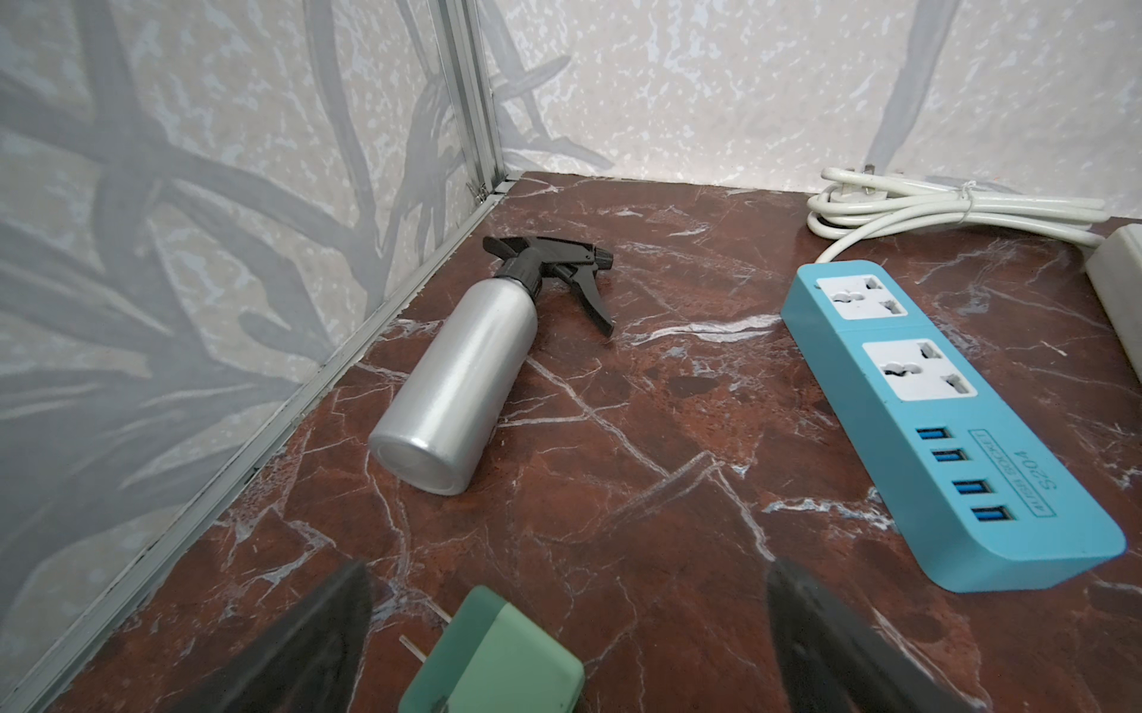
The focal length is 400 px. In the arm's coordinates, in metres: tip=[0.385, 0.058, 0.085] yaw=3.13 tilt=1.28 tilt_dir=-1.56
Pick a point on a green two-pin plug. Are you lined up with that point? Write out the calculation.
Green two-pin plug: pixel (497, 666)
Going straight down, the gripper lands at: (584, 665)
Gap right in the picture ~ -0.028 m
Gap up in the picture ~ -0.003 m
Picture right, in the arm's axes = (cos(yaw), sin(yaw)) = (cos(3.13), sin(3.13)) = (-1.000, 0.012)
Picture up, in the arm's axes = (-sin(yaw), cos(yaw)) = (-0.012, -1.000)
Move = gap right * picture right + gap up * picture up = -0.028 * (-1.000, 0.012) + (-0.003) * (-0.012, -1.000) = (0.028, 0.003) m
New position = tip + move = (0.385, 0.058) + (0.028, 0.003) = (0.413, 0.061) m
Distance to move = sqrt(0.028**2 + 0.003**2) = 0.028 m
Lined up (within 0.02 m)? 0.028 >= 0.02, so no
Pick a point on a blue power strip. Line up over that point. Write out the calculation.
Blue power strip: pixel (1001, 523)
Going straight down, the gripper lands at: (584, 665)
Gap right in the picture ~ 0.150 m
Gap up in the picture ~ 0.029 m
Picture right, in the arm's axes = (cos(yaw), sin(yaw)) = (cos(3.13), sin(3.13)) = (-1.000, 0.012)
Picture up, in the arm's axes = (-sin(yaw), cos(yaw)) = (-0.012, -1.000)
Move = gap right * picture right + gap up * picture up = 0.150 * (-1.000, 0.012) + 0.029 * (-0.012, -1.000) = (-0.150, -0.027) m
New position = tip + move = (0.385, 0.058) + (-0.150, -0.027) = (0.235, 0.031) m
Distance to move = sqrt((-0.150)**2 + (-0.027)**2) = 0.152 m
Already lined up (within 0.02 m)? 0.152 >= 0.02, so no
